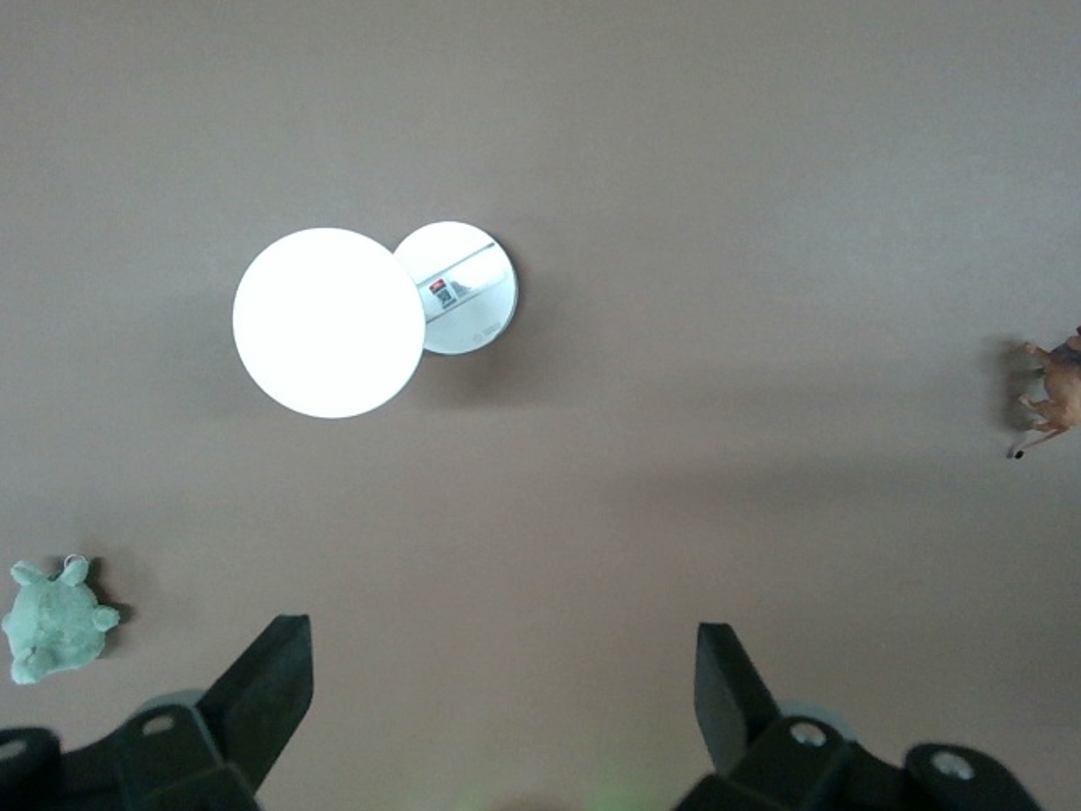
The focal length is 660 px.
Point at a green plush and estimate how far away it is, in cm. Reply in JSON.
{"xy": [51, 620], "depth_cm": 63.0}
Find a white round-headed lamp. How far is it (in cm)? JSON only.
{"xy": [325, 323], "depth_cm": 40.6}
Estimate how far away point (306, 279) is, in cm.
40.3
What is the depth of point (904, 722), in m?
0.677
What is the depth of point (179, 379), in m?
0.639
